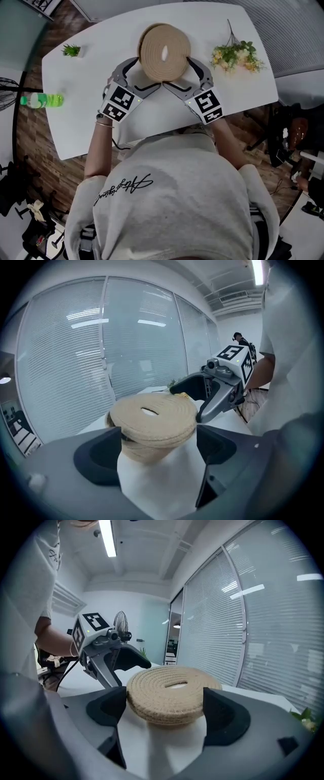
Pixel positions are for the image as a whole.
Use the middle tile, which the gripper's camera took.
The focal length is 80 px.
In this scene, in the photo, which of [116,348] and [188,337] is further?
[188,337]

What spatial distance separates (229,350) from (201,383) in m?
0.115

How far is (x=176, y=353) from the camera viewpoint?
1011 mm

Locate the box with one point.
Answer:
[144,453]

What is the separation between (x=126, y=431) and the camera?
3.54 inches

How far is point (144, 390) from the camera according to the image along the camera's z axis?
73.9cm

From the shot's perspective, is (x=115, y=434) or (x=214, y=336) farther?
(x=214, y=336)

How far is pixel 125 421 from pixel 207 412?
115 millimetres

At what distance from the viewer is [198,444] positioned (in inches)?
2.81

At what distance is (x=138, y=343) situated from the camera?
27.33 inches

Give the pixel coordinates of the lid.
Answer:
(151,415)

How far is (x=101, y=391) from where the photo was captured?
570 millimetres

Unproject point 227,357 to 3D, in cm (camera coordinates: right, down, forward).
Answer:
(14.0, -6.9, 12.9)

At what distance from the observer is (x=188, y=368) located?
118.5cm

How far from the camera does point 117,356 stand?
1.997ft

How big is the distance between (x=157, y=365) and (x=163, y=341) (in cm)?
33.2

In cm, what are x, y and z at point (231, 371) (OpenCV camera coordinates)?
(14.0, -3.6, 12.2)

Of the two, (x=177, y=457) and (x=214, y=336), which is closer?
(x=177, y=457)

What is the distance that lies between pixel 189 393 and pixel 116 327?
0.851 meters
